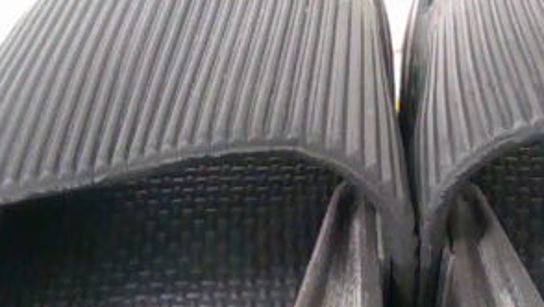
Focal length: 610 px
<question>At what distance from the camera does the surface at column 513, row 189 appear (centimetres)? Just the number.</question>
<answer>11.2</answer>
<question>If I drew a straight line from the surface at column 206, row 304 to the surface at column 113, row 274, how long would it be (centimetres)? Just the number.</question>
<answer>1.9</answer>
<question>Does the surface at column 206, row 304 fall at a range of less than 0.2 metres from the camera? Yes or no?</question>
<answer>yes</answer>
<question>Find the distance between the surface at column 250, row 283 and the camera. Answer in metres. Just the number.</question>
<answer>0.112</answer>
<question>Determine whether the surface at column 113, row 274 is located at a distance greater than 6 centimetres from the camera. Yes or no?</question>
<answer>yes</answer>
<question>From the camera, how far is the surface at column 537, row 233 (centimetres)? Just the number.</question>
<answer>10.7</answer>
